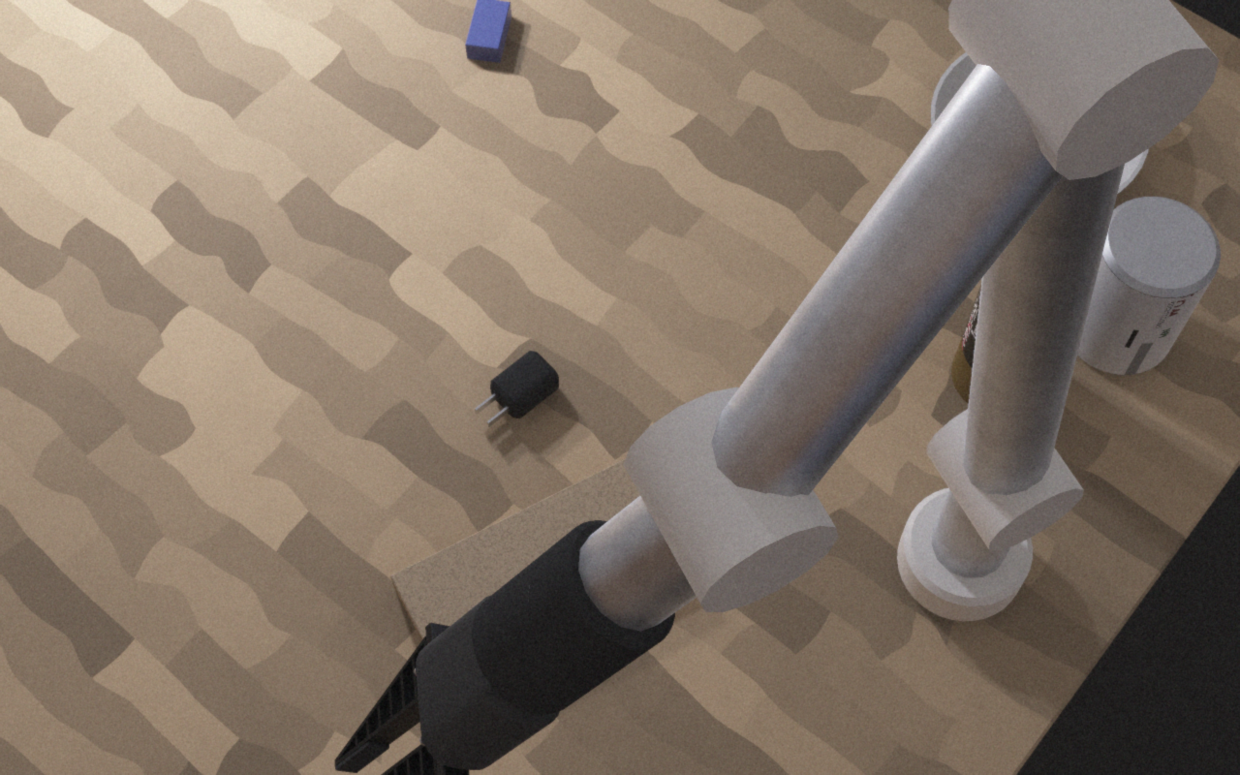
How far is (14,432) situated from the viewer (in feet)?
3.584

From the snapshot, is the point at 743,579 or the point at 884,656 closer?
the point at 743,579

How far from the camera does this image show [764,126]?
120.2 centimetres

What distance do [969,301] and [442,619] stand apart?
42.0 cm

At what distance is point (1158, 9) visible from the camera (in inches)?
20.40

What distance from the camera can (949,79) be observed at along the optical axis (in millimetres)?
1193

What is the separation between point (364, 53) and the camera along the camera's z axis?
1235 millimetres

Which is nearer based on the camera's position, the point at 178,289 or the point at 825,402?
the point at 825,402

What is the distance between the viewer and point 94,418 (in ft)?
3.599

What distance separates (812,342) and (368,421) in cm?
55.6

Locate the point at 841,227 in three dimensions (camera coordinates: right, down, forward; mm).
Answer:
(155, -112, 1162)

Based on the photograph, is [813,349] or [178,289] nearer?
[813,349]

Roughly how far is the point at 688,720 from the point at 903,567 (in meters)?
0.164

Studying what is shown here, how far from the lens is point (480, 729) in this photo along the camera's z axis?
72.8cm

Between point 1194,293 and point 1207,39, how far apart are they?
0.312 metres

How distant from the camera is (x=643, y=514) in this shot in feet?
2.142

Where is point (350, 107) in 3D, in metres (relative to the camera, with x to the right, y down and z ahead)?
(-0.197, -0.205, 1.212)
